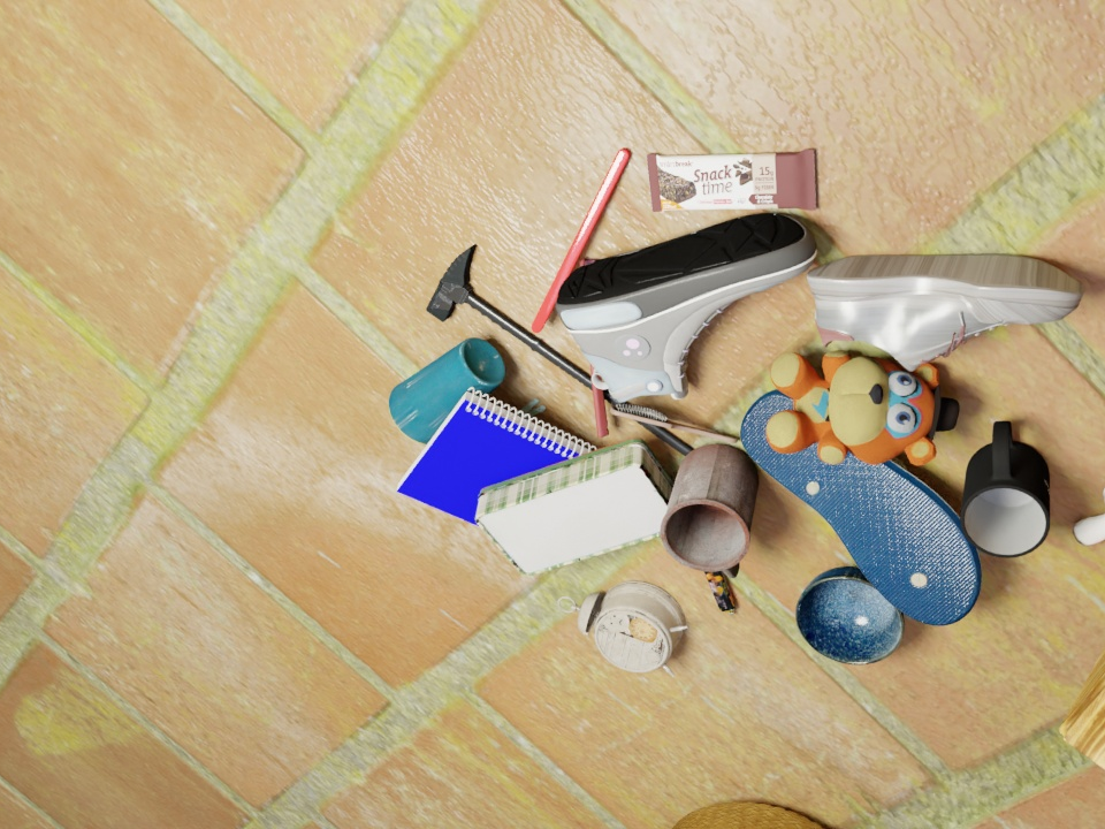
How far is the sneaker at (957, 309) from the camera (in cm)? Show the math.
Edges: (814, 300), (1081, 300)
Actual size parallel to the image plane: about 23.6 cm
Size in the image = 1081 - 814 = 267 px
Focal length: about 1060 px
Depth = focal length * actual size / size in the image = 1060 * 23.6 / 267 = 93.7 cm
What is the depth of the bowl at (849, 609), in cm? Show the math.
Edges: (810, 581), (884, 658)
Actual size parallel to the image plane: about 11.3 cm
Size in the image = sqrt((884 - 810)^2 + (658 - 581)^2) = 107 px
Depth = focal length * actual size / size in the image = 1060 * 11.3 / 107 = 111.9 cm
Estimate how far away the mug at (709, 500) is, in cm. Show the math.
Edges: (709, 444), (709, 573)
Actual size parallel to the image plane: about 13.3 cm
Size in the image = 573 - 444 = 129 px
Depth = focal length * actual size / size in the image = 1060 * 13.3 / 129 = 109.3 cm
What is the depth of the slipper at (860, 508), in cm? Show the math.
Edges: (761, 395), (973, 607)
Actual size parallel to the image plane: about 30.1 cm
Size in the image = sqrt((973 - 761)^2 + (607 - 395)^2) = 300 px
Depth = focal length * actual size / size in the image = 1060 * 30.1 / 300 = 106.4 cm
